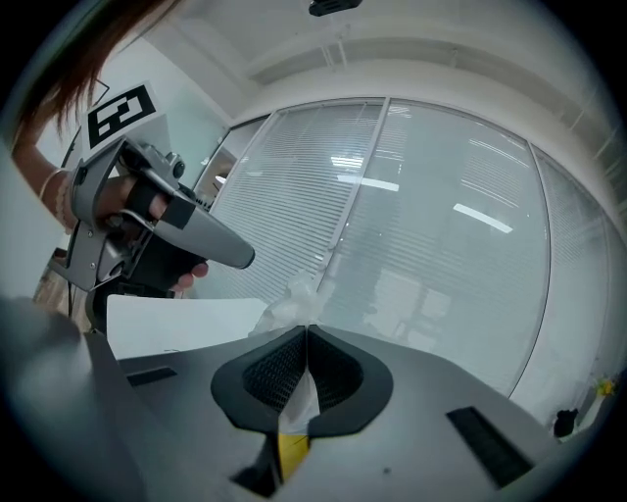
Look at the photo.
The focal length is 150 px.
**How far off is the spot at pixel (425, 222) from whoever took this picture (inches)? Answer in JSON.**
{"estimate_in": 19.8}

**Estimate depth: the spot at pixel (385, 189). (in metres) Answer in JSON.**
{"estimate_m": 0.596}

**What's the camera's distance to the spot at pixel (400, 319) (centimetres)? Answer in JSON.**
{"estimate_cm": 46.7}

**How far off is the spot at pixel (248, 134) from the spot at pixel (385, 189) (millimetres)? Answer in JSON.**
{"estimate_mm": 1609}

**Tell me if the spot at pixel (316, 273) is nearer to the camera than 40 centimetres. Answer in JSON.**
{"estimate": false}

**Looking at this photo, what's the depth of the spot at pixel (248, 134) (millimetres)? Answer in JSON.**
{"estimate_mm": 1316}

